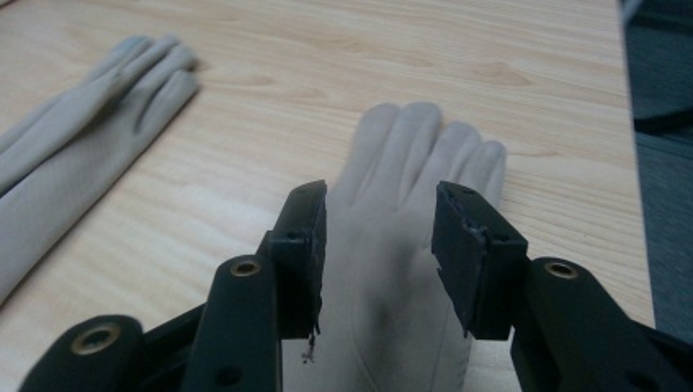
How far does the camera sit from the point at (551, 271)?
6.9cm or so.

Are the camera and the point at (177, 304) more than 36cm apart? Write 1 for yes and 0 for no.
0

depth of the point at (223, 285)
It's about 6.5cm away.

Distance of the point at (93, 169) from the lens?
18.5cm, roughly.

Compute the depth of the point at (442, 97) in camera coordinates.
Close to 23.1cm.

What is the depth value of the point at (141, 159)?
That's 20.0cm.

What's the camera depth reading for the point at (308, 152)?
Roughly 20.3cm from the viewpoint.

